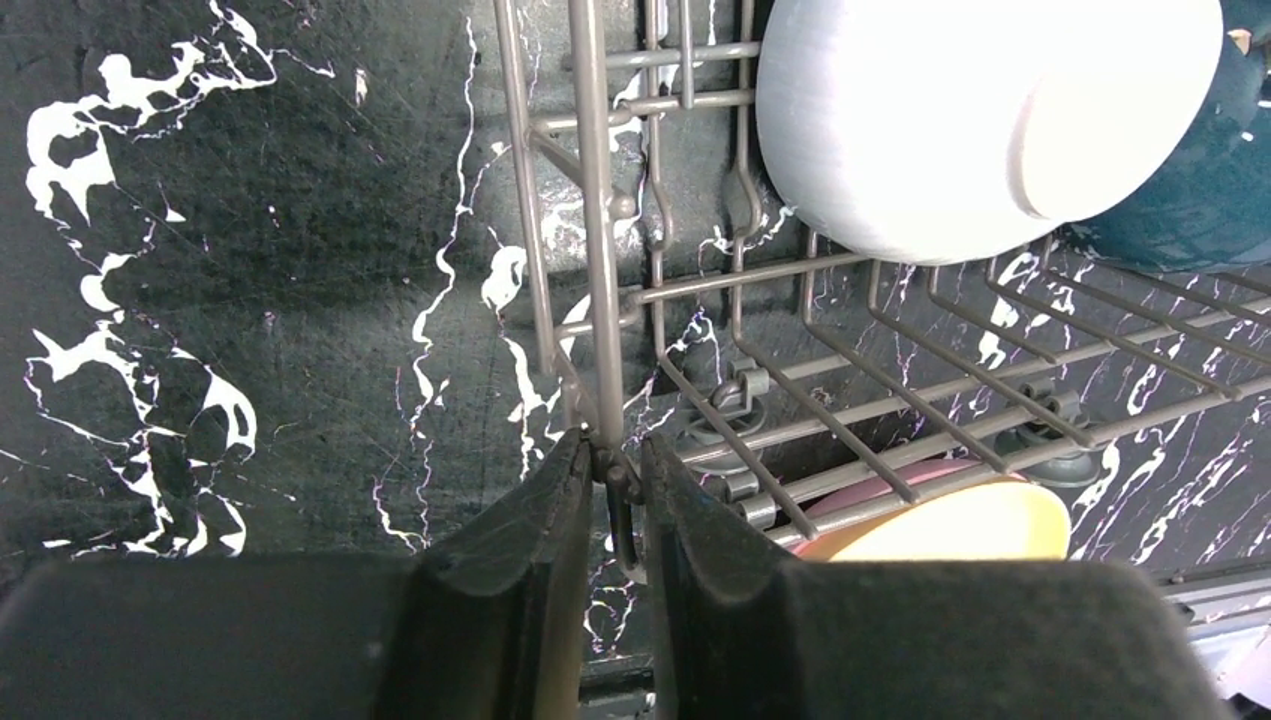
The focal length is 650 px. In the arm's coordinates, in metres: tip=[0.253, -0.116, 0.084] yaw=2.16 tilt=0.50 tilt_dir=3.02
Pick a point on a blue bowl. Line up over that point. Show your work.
Blue bowl: pixel (1189, 225)
Going straight down, the gripper lands at: (613, 443)
Gap right in the image ≈ 0.192 m
Gap up in the image ≈ 0.030 m
Image right, in the arm's axes = (cos(yaw), sin(yaw)) = (cos(2.16), sin(2.16)) = (-0.556, 0.831)
Image up, in the arm's axes = (-sin(yaw), cos(yaw)) = (-0.831, -0.556)
Move = gap right * image right + gap up * image up = 0.192 * (-0.556, 0.831) + 0.030 * (-0.831, -0.556) = (-0.132, 0.143) m
Goal = tip + move = (0.253, -0.116) + (-0.132, 0.143) = (0.121, 0.027) m
Length of the move = sqrt((-0.132)^2 + 0.143^2) = 0.195 m
Lined up before the move (within 0.02 m)? 0.195 >= 0.02, so no
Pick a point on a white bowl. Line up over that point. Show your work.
White bowl: pixel (968, 120)
Going straight down, the gripper lands at: (613, 443)
Gap right in the image ≈ 0.086 m
Gap up in the image ≈ 0.067 m
Image right, in the arm's axes = (cos(yaw), sin(yaw)) = (cos(2.16), sin(2.16)) = (-0.556, 0.831)
Image up, in the arm's axes = (-sin(yaw), cos(yaw)) = (-0.831, -0.556)
Move = gap right * image right + gap up * image up = 0.086 * (-0.556, 0.831) + 0.067 * (-0.831, -0.556) = (-0.103, 0.034) m
Goal = tip + move = (0.253, -0.116) + (-0.103, 0.034) = (0.150, -0.082) m
Length of the move = sqrt((-0.103)^2 + 0.034^2) = 0.108 m
Lined up before the move (within 0.02 m)? 0.108 >= 0.02, so no
